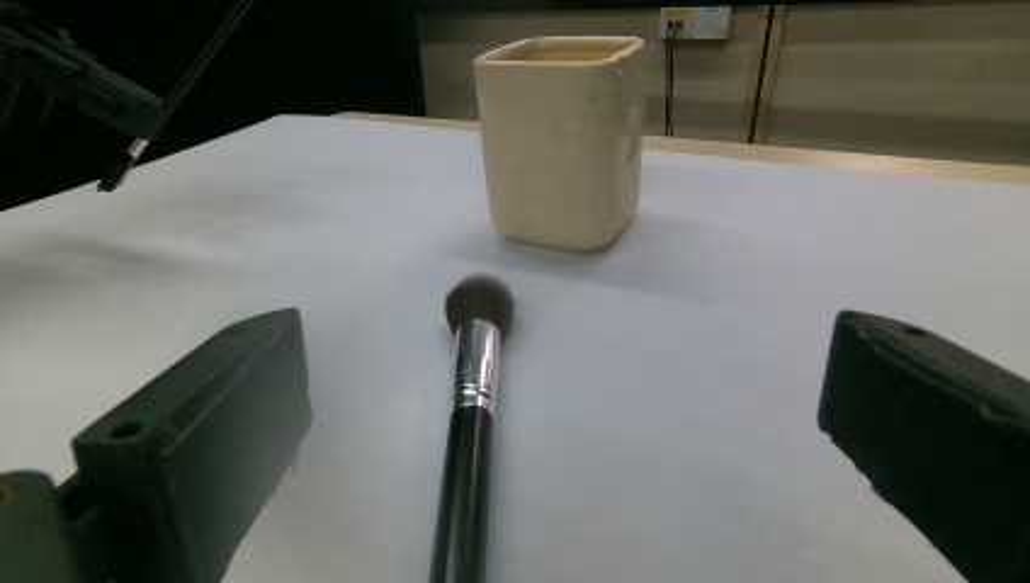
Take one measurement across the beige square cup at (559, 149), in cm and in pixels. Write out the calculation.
Real size ≈ 13.4 cm
Edge pixels: (559, 37), (559, 248)
Apparent size = 248 - 37 = 211 px
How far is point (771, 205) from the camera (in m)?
0.351
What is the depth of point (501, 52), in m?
0.307
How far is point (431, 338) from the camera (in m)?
0.261
